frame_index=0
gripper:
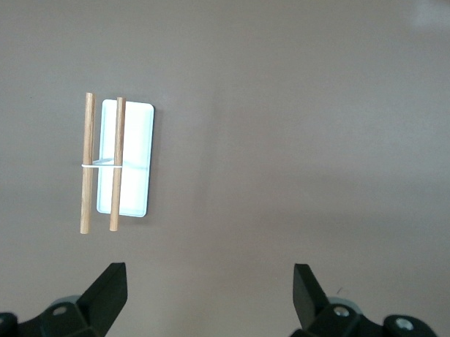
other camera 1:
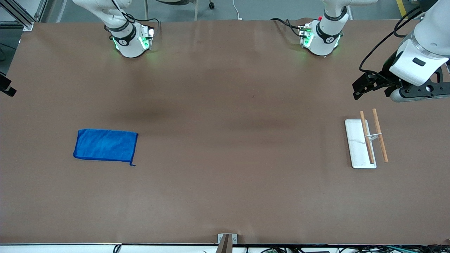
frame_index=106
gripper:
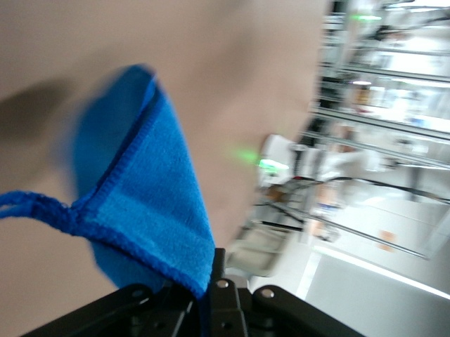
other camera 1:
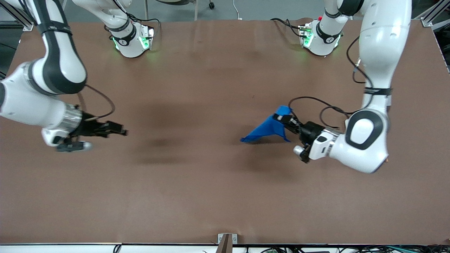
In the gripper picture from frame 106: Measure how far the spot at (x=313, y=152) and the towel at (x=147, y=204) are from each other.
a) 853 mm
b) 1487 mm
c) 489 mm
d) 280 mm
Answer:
a)
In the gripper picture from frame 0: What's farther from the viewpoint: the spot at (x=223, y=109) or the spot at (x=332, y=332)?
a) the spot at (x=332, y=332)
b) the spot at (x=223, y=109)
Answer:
b)
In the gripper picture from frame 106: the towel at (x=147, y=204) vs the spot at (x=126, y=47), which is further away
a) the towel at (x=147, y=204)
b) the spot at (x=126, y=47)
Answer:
b)
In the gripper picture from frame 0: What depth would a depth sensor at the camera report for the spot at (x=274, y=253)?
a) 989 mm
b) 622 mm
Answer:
b)
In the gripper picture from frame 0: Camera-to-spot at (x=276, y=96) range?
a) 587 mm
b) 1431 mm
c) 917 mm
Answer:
a)
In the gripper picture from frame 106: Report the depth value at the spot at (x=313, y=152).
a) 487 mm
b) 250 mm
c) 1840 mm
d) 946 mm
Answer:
d)
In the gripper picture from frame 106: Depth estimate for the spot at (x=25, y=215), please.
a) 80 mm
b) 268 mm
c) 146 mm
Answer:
c)
